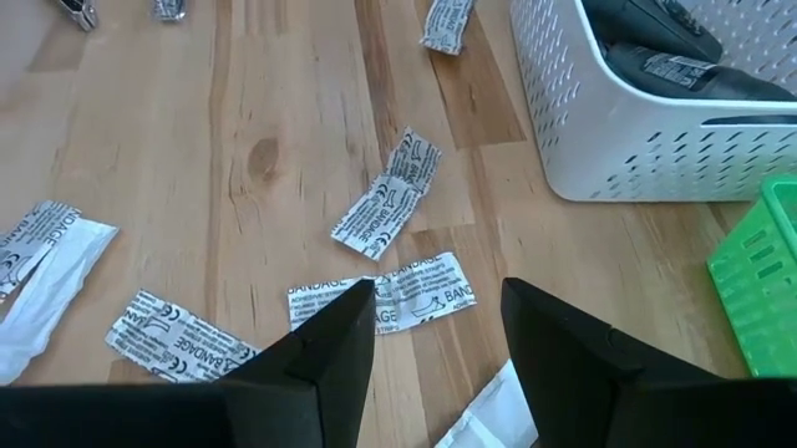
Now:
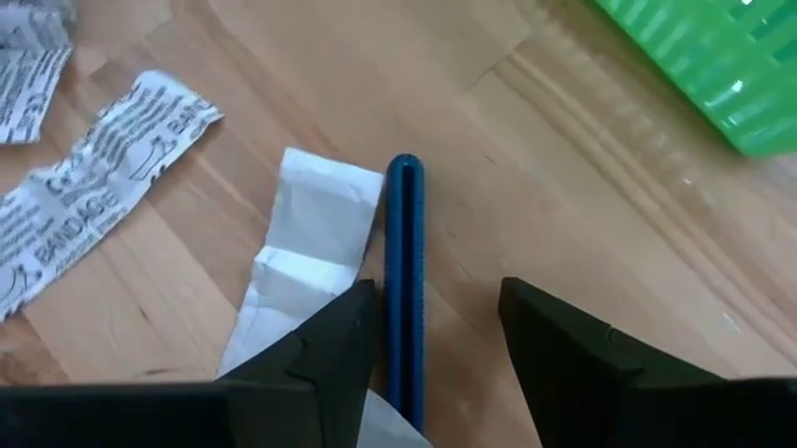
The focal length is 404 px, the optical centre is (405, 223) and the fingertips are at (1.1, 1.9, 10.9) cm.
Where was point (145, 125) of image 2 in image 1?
[433, 285]
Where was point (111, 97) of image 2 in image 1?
[422, 257]
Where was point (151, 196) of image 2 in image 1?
[415, 328]
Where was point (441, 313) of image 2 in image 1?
out of view
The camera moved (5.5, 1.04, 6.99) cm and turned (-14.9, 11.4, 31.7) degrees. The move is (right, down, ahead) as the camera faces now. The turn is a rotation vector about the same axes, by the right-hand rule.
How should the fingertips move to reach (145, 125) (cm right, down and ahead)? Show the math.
Same point in image 1: (433, 285)
Lens distortion: small
Corrected for the turn = (433, 285) rotated by (14.9, -11.4, -31.7) degrees = (356, 182)
Parallax in x = 356 - 145 = 211 px
Pixels from centre = 356 - 405 = -49 px
Depth = (focal length * move right - pixels from centre * move ahead) / parallax = (404 * 5.5 - (-49) * 6.99) / 211 = (2222 - (-342.51)) / 211 = 2564.51 / 211 = 12.2 cm
Right of the camera = (x - centre x) * depth / focal length = (145 - 405) * 12.2 / 404 = -7.9 cm
Down from the camera = (y - centre y) * depth / focal length = (125 - 223) * 12.2 / 404 = -3.0 cm
From the fingertips = (right, down, depth) - fingertips = (-7.9, -3.0, 12.2) - (1.1, 1.9, 10.9) = (-9.0, -4.9, 1.3) cm
Would closing now pinch that exact spot? no
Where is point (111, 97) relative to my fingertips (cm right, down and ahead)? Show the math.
Same point in image 1: (422, 257)
Lens distortion: small
Corrected for the turn = (422, 257) rotated by (14.9, -11.4, -31.7) degrees = (331, 164)
Parallax in x = 331 - 111 = 220 px
Pixels from centre = 331 - 405 = -74 px
Depth = (focal length * move right - pixels from centre * move ahead) / parallax = (404 * 5.5 - (-74) * 6.99) / 220 = (2222 - (-517.26)) / 220 = 2739.26 / 220 = 12.5 cm
Right of the camera = (x - centre x) * depth / focal length = (111 - 405) * 12.5 / 404 = -9.1 cm
Down from the camera = (y - centre y) * depth / focal length = (97 - 223) * 12.5 / 404 = -3.9 cm
From the fingertips = (right, down, depth) - fingertips = (-9.1, -3.9, 12.5) - (1.1, 1.9, 10.9) = (-10.2, -5.8, 1.6) cm
Would closing now pinch that exact spot? no
